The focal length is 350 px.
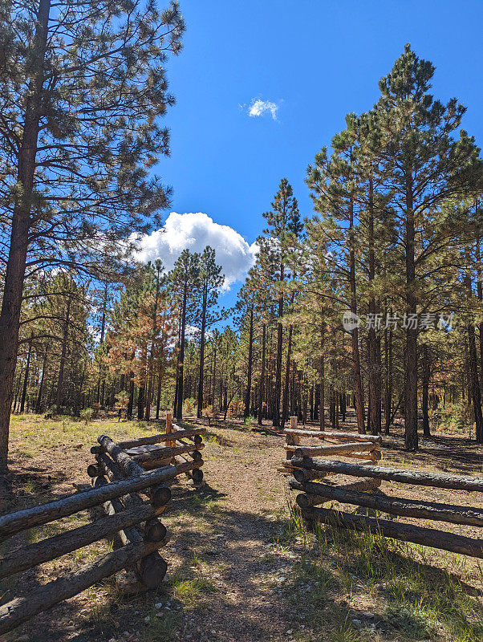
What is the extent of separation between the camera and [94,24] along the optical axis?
8.88m

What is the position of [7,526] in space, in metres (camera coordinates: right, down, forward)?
(-2.07, 1.82, 3.06)

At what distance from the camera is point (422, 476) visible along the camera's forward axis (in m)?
4.79

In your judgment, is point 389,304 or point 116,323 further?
point 116,323

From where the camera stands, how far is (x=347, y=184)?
16.1 m

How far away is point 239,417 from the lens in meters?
37.8

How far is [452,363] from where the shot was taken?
2330 cm

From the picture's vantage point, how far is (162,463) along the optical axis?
8859mm

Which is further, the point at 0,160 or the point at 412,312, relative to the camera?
the point at 412,312

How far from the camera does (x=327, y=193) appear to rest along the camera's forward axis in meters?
16.2

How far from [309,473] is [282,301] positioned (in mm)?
21922

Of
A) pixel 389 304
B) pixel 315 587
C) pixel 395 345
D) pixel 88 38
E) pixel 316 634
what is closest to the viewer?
pixel 316 634

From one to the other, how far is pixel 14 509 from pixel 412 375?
607 inches

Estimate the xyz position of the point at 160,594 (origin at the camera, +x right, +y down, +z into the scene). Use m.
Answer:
(-0.93, 3.13, 3.96)

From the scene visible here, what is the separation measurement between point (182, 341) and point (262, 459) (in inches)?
678

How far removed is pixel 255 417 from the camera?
3828cm

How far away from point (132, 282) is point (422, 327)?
1335 cm

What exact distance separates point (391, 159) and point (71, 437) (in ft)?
62.4

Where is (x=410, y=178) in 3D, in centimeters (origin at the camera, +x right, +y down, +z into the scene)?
(779, -657, 1595)

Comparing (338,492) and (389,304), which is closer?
(338,492)

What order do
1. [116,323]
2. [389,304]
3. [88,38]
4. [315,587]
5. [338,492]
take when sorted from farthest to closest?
[116,323], [389,304], [88,38], [338,492], [315,587]

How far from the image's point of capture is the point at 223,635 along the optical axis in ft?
11.0

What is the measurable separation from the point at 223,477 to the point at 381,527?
18.8ft
